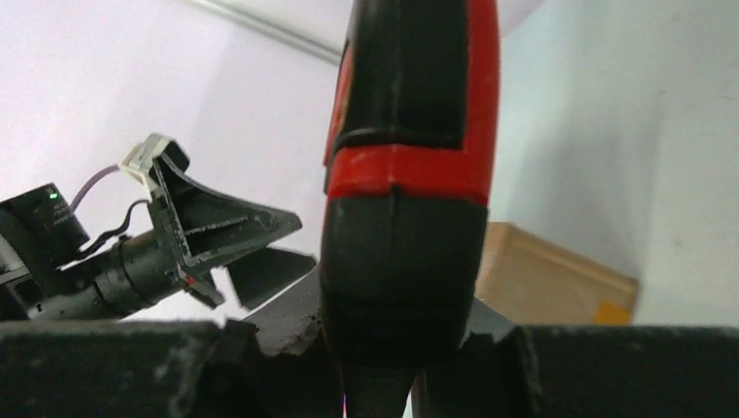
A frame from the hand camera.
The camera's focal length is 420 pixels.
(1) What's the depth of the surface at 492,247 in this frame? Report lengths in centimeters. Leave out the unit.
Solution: 28.9
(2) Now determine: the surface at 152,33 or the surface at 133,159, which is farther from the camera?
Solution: surface at 152,33
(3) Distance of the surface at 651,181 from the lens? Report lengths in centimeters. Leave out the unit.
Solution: 32.6
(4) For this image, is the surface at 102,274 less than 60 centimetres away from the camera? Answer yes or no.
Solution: yes
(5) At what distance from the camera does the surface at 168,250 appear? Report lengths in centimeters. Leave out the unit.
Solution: 31.9
